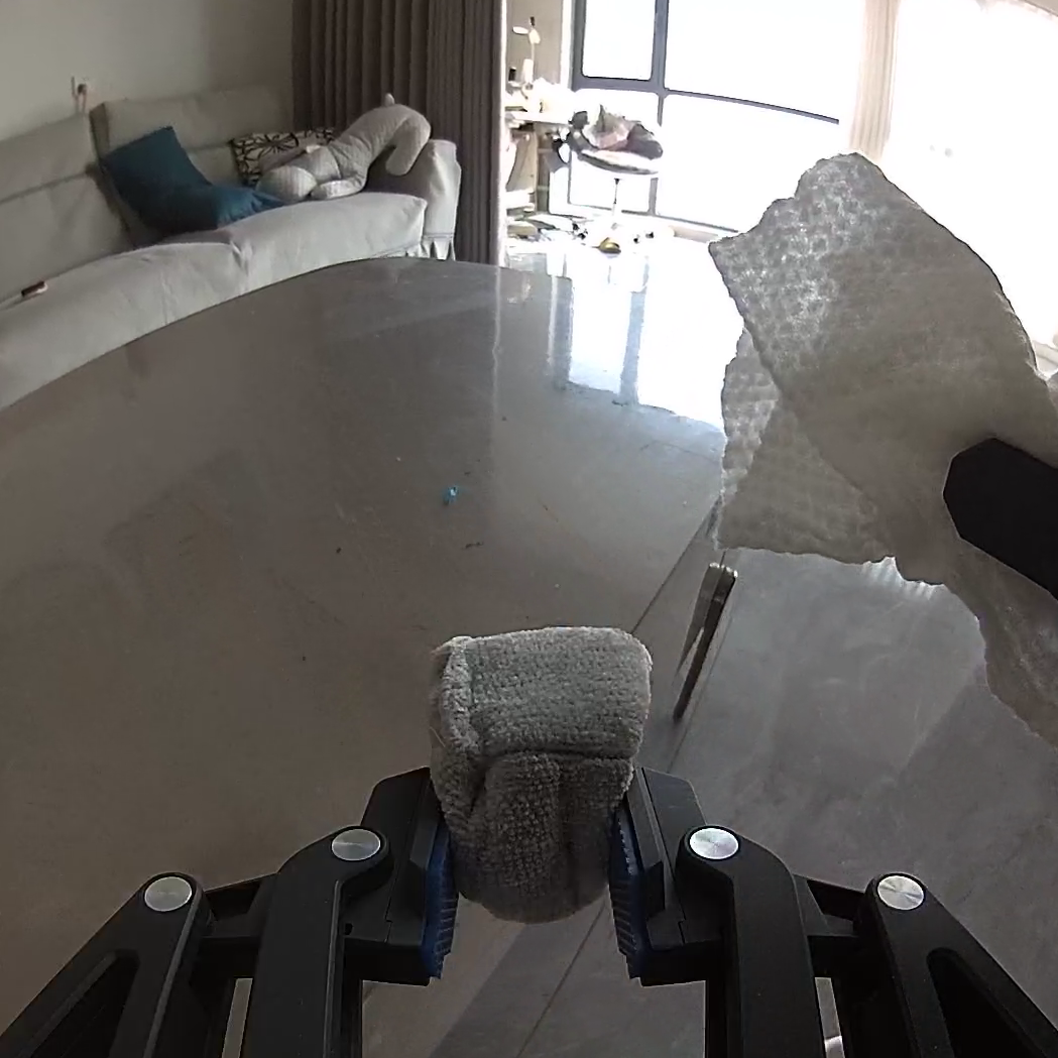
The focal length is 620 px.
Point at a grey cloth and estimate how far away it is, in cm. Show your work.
Location: (538, 718)
Opposite edges: (432, 774), (631, 774)
Span in the image = 631 - 432 = 199 px
Real span ≈ 2.9 cm
Distance = focal length · real span / span in the image = 620 · 2.9 / 199 = 9.0 cm
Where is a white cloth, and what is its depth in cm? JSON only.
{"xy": [886, 350], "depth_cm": 9.4}
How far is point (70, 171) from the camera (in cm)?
114.0
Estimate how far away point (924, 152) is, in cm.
230.5
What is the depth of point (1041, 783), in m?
0.20
